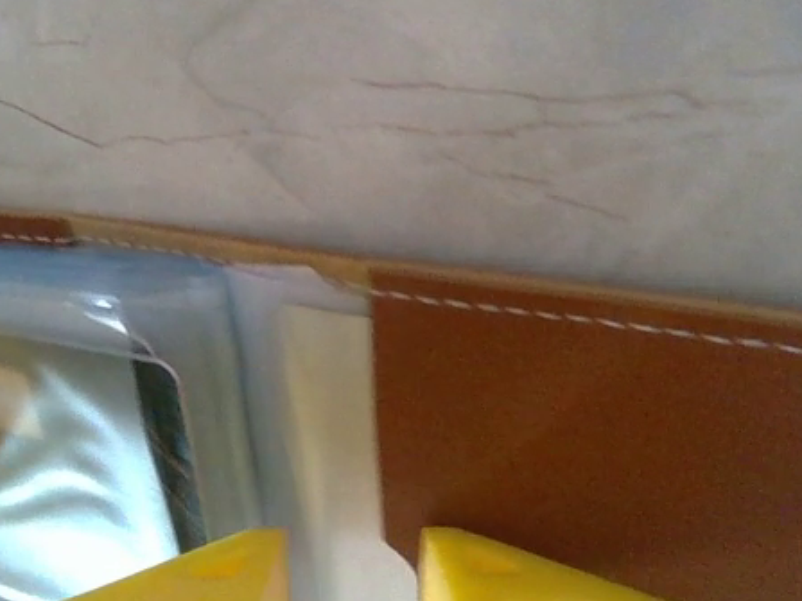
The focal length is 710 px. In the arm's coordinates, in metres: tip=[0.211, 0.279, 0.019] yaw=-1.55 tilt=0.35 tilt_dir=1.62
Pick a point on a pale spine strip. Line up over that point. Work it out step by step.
Pale spine strip: pixel (323, 440)
Going straight down, the gripper lands at: (366, 534)
Error right in the image ≈ -0.006 m
Error up in the image ≈ 0.014 m
Image right, in the arm's axes = (cos(yaw), sin(yaw)) = (cos(-1.55), sin(-1.55)) = (0.021, -1.000)
Image up, in the arm's axes = (-sin(yaw), cos(yaw)) = (1.000, 0.021)
Move = error right × image right + error up × image up = -0.006 × (0.021, -1.000) + 0.014 × (1.000, 0.021) = (0.014, 0.006) m
Goal = tip + move = (0.211, 0.279) + (0.014, 0.006) = (0.225, 0.285) m
Distance to move = √(0.014² + 0.006²) = 0.015 m
Lined up before the move (within 0.02 m)? 0.015 < 0.02, so yes
